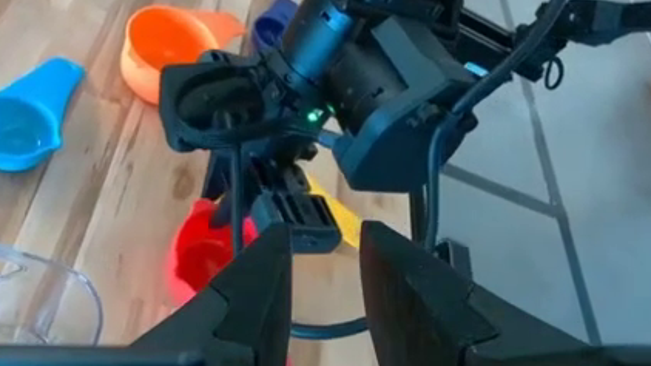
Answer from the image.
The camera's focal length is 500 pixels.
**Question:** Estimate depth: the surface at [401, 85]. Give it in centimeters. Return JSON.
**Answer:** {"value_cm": 23.7}

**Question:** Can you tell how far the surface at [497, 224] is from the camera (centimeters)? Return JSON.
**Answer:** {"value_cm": 209.3}

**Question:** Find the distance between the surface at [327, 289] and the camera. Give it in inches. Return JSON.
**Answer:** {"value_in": 18.5}

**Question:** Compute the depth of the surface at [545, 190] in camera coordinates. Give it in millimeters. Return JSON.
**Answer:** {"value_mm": 2397}

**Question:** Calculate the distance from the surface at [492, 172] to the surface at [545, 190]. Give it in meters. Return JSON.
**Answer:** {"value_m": 0.332}

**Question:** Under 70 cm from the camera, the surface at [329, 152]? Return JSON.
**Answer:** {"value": true}

